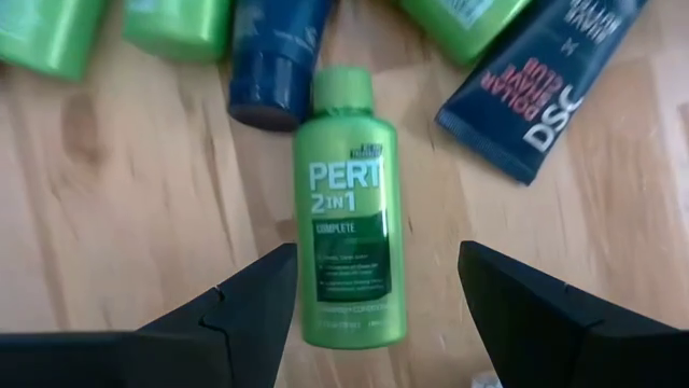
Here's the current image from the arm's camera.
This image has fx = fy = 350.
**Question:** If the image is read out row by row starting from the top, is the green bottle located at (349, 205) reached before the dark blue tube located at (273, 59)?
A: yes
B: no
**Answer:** B

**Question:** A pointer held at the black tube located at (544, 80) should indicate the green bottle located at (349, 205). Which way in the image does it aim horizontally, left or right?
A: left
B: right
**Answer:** A

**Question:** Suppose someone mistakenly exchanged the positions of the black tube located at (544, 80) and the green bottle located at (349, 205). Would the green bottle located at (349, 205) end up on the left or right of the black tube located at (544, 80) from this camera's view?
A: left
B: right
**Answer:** B

